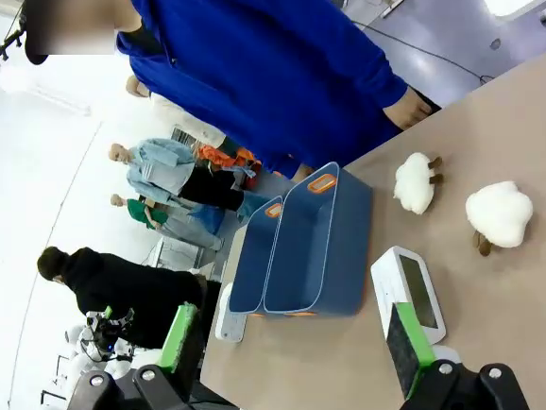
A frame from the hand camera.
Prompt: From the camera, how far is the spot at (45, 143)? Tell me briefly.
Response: I'd say 4640 mm.

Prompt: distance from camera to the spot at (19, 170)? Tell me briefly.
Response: The depth is 4258 mm.

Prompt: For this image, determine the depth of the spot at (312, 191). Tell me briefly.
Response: I'd say 728 mm.

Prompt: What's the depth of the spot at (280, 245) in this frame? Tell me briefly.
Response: 715 mm, roughly.

